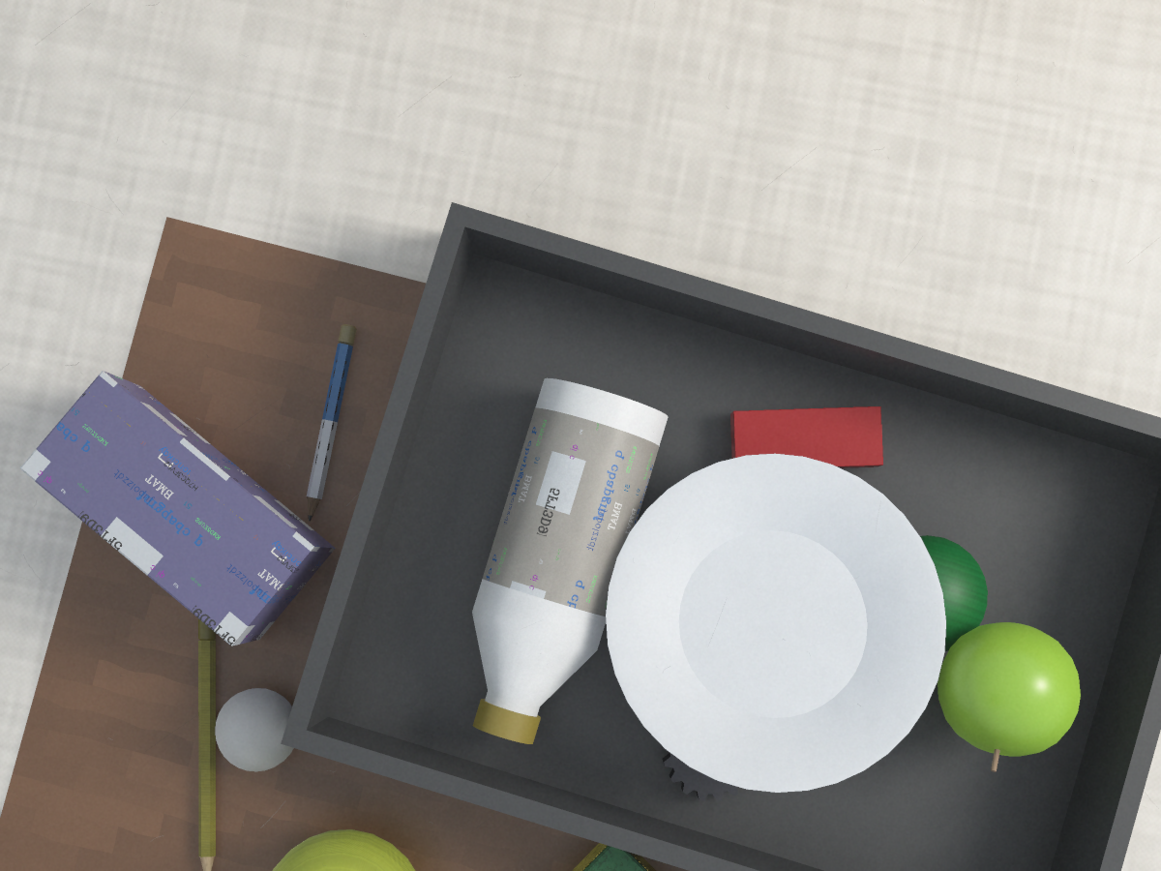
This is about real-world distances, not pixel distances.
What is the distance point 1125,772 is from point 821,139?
1.122ft

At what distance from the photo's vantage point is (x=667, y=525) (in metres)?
0.842

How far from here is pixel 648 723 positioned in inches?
32.14

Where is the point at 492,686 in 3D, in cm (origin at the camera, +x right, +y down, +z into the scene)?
(-4.1, 11.8, 84.5)

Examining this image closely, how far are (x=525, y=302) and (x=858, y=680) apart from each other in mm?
248

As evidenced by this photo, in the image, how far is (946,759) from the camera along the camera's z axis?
2.899 feet

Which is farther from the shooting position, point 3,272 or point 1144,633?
point 3,272

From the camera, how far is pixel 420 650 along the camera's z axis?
887 millimetres

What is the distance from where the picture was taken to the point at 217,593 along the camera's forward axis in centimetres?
81.8

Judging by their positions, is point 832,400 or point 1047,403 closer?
point 1047,403

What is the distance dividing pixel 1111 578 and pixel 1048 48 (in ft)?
0.887

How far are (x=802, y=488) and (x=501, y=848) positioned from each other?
9.13 inches

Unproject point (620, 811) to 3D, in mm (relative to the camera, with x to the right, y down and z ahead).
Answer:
(19, 182, 867)

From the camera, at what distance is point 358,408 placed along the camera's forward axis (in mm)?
899

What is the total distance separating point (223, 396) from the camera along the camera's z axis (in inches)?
35.39

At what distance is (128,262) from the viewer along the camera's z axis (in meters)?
0.905
